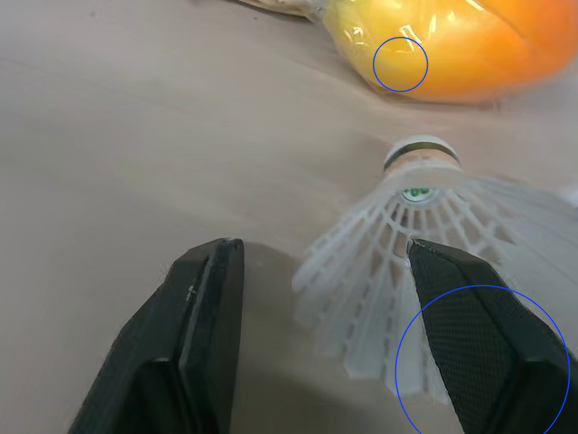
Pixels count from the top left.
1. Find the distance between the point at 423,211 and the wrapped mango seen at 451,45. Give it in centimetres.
I get 6.9 centimeters.
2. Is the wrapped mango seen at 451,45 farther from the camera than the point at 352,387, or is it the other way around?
It would be the wrapped mango seen at 451,45.
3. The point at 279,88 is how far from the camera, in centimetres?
Approximately 15.7 centimeters.
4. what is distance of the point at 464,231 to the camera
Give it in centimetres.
It's about 11.9 centimeters away.
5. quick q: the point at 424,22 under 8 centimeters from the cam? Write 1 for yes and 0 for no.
0
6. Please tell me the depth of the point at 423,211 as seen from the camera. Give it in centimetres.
I'd say 12.0 centimeters.
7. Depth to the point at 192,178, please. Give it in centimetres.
Somewhere near 11.5 centimeters.
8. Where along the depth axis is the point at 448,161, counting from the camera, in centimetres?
The depth is 12.1 centimeters.
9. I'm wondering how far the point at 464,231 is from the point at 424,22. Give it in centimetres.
Approximately 8.1 centimeters.
